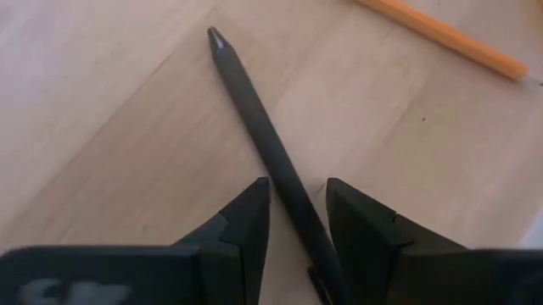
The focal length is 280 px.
Input: Report the depth value at the point at <541, 164>. Measure in centimeters.
Output: about 12.2 centimetres
Input: What depth would a depth sensor at the camera report for the point at <111, 221> in centimeters?
Output: about 9.3 centimetres
Input: What's the camera depth reading for the point at <166, 231> in centimeters?
Output: about 9.5 centimetres
Input: is the point at <150, 93> closer than 20 centimetres to the camera
Output: yes
Input: Estimate how far from the lens the point at <495, 191> is. Measure in centimeters.
Output: about 11.7 centimetres
Input: For this image, determine the depth of the point at <170, 168>. Measure in centimeters.
Output: about 9.8 centimetres
Input: Can you tell how far the point at <255, 281> is from the camera in centimeters?
Output: about 8.4 centimetres
Input: Can you estimate how far the point at <150, 93> is from the point at <166, 231> in centimeters?
Output: about 5.0 centimetres
